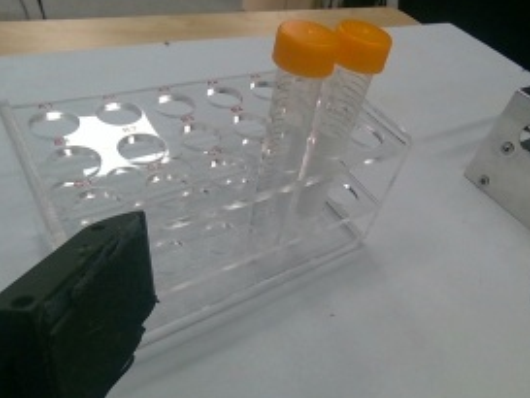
the orange cap at x=305, y=43 camera depth - 13 cm.
the orange cap at x=305, y=43 aperture needed - 2 cm.
